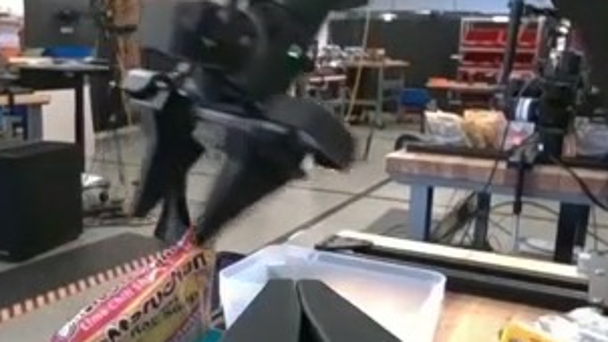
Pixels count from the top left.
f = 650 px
<question>how much further is point x=123, y=262 than point x=534, y=113 from the cam
Roughly is fine.</question>
<answer>Something like 172 cm.</answer>
<question>What's the depth to point x=532, y=196? Roughly is fine.</question>
<answer>I'd say 180 cm.</answer>
<question>Depth to point x=321, y=294, please. Roughly is fine.</question>
<answer>Depth: 10 cm.</answer>
<question>quick q: point x=135, y=320 farther from cam than point x=302, y=334? Answer yes or no.</question>
<answer>yes</answer>
<question>Depth to point x=170, y=141, please. Roughly is fine.</question>
<answer>44 cm.</answer>
<question>What is the distance between point x=532, y=196 and point x=302, y=334, measured point to point? Roughly is fine.</question>
<answer>Around 182 cm, point to point.</answer>
<question>Can you estimate how far point x=321, y=294 is from point x=534, y=113? Roughly is fine.</question>
<answer>Best guess: 181 cm.</answer>
